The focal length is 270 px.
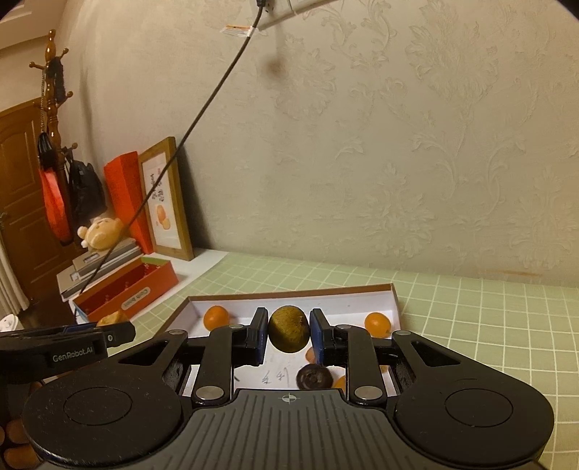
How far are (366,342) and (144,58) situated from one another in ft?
3.14

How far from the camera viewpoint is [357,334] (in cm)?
8.8

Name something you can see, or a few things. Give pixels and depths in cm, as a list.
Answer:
- dark round fruit (313,376): 25.7 cm
- green-brown kiwi (288,327): 11.7 cm
- green checked tablecloth (470,318): 29.6 cm

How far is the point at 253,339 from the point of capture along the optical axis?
9.4cm

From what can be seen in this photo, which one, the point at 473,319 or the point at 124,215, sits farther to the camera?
the point at 124,215

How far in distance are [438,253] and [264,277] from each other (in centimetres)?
32.7

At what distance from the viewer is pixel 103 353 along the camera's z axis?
14.1 centimetres

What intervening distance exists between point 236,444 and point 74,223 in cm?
145.3

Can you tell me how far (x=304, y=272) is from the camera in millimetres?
507

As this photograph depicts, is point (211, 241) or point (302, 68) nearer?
point (302, 68)

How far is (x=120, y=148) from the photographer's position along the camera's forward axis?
36.39 inches

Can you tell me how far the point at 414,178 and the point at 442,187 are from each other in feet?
0.16

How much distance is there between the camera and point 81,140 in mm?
1253

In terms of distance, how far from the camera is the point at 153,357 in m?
0.08

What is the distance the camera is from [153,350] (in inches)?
3.04

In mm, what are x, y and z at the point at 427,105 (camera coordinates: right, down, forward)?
(203, -211, 321)

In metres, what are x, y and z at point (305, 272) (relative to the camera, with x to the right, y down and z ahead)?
(0.031, 0.043, 0.510)

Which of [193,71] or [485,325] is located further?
[193,71]
